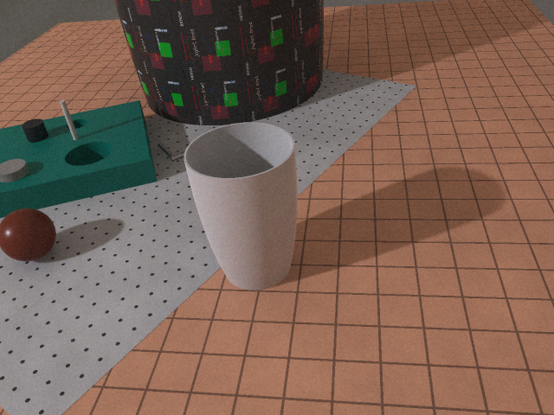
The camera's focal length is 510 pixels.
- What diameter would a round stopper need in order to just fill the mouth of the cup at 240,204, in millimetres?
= 64
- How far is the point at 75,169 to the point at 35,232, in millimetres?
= 94
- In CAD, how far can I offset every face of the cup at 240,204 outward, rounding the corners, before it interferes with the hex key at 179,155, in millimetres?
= 149
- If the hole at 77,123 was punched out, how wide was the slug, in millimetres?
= 21
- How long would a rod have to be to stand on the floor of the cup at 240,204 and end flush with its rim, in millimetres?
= 94
